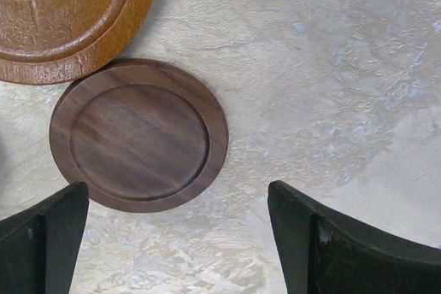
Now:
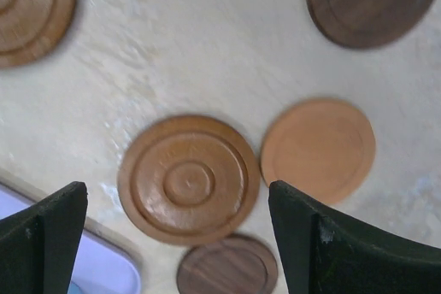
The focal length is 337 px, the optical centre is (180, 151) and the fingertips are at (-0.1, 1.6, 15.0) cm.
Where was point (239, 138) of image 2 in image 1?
out of view
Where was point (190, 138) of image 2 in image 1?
out of view
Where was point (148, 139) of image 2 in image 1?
out of view
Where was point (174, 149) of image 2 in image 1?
out of view
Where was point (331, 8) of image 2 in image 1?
out of view
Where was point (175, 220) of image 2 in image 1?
[6, 27]
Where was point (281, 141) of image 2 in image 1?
out of view
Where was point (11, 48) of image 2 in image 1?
out of view
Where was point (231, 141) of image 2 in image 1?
out of view
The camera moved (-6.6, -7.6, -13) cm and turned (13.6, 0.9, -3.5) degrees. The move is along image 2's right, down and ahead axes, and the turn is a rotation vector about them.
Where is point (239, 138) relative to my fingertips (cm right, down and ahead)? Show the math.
Same point in image 1: out of view, so can't triangulate
Estimated depth ≈ 24.9 cm
Right of the camera = (x - centre x) · depth / focal length = (239 - 180) · 24.9 / 337 = 4.4 cm
Down from the camera = (y - centre y) · depth / focal length = (138 - 151) · 24.9 / 337 = -1.0 cm
From the fingertips = (right, down, depth) - fingertips = (4.4, -1.0, 24.9) - (-0.1, 1.6, 15.0) = (4.5, -2.6, 9.9) cm
Between the fingers? no
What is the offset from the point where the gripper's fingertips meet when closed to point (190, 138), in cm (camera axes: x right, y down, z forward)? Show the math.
Same point in image 1: out of view, so can't triangulate
Estimated depth ≈ 25.0 cm
Right of the camera = (x - centre x) · depth / focal length = (190 - 180) · 25.0 / 337 = 0.7 cm
Down from the camera = (y - centre y) · depth / focal length = (138 - 151) · 25.0 / 337 = -1.0 cm
From the fingertips = (right, down, depth) - fingertips = (0.7, -1.0, 25.0) - (-0.1, 1.6, 15.0) = (0.8, -2.6, 10.0) cm
Between the fingers? no
